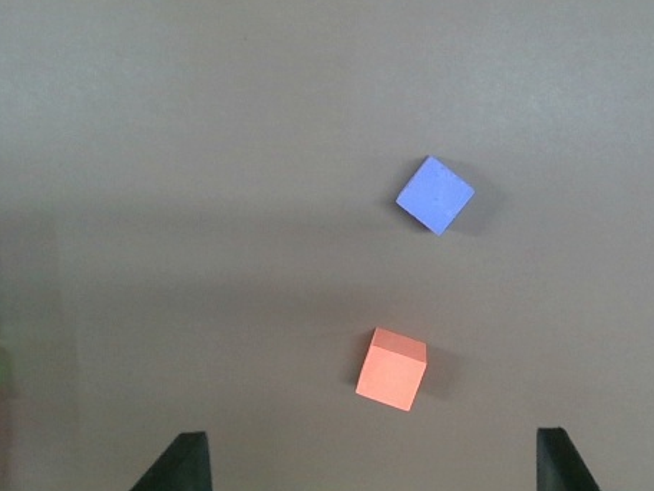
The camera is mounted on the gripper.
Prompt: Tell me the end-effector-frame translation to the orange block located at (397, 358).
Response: Move 0.1 cm to the left, 12.3 cm down and 42.4 cm forward.

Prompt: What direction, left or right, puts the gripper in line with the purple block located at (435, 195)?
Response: Hmm, right.

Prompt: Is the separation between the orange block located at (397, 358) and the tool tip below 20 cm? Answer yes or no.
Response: No

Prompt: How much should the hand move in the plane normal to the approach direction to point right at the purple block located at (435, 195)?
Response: The in-plane displacement from the gripper axis to the purple block located at (435, 195) amounts to 3.8 cm to the right and 5.2 cm up.

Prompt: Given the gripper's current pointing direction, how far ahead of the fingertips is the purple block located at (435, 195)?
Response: Around 41.4 cm to go.

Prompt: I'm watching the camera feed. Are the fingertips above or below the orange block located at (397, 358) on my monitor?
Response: The fingertips appear below the orange block located at (397, 358) in the shot.

